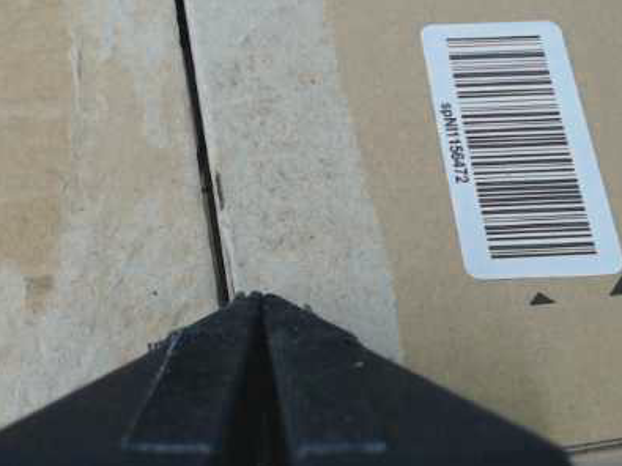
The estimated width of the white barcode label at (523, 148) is 1.1 inches.
